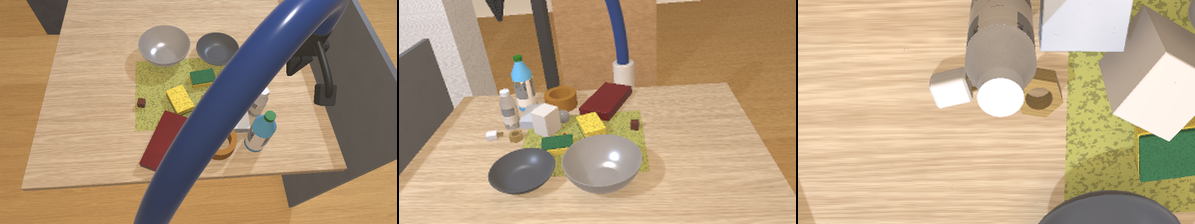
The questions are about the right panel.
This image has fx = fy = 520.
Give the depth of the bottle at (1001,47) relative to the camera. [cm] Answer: 35 cm.
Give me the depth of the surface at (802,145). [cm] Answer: 53 cm.
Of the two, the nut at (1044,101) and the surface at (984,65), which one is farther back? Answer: The nut at (1044,101).
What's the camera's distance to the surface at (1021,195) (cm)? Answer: 57 cm.
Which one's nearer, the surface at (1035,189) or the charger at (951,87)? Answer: The charger at (951,87).
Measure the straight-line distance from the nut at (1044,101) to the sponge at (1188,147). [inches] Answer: 6 in.
